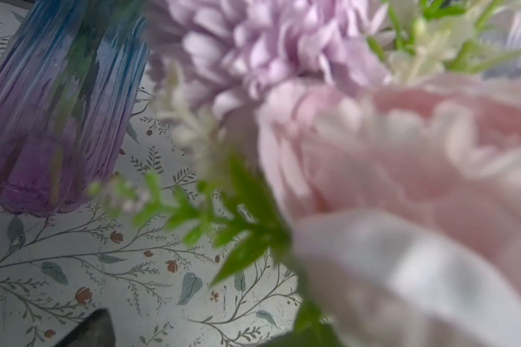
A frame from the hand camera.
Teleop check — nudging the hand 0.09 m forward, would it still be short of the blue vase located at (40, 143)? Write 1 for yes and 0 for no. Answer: 1
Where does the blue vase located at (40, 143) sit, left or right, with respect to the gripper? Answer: Easy: left.
